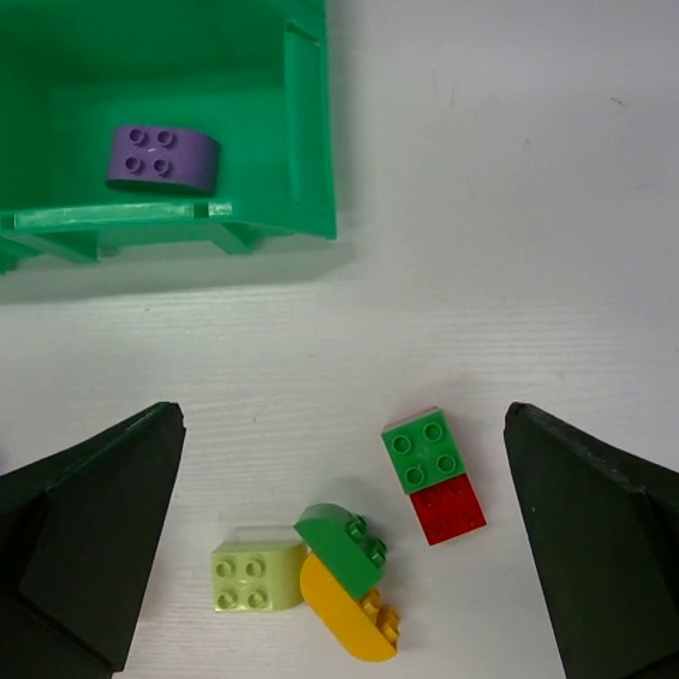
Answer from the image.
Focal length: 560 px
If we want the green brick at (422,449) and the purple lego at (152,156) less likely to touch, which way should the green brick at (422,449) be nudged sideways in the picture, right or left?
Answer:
right
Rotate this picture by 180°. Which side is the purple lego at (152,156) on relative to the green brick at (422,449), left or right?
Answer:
right
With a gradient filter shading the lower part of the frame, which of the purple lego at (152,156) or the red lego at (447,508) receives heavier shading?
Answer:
the red lego
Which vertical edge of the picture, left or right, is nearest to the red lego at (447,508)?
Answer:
right
